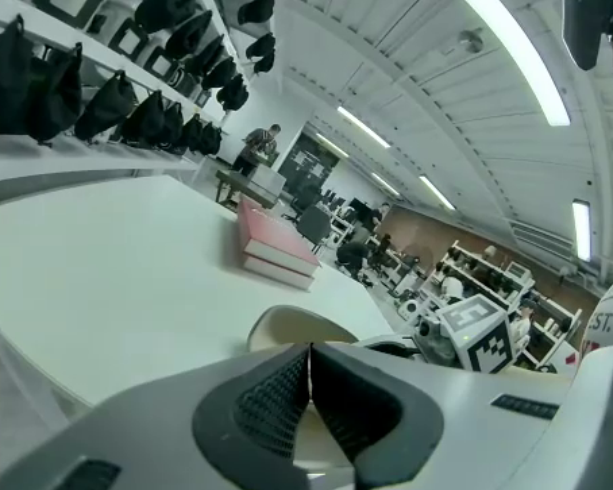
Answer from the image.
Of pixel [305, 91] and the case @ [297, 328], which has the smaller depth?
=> case @ [297, 328]
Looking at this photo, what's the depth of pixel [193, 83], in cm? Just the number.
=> 103
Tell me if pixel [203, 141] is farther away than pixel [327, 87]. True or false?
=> false
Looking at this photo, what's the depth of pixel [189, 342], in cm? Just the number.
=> 18
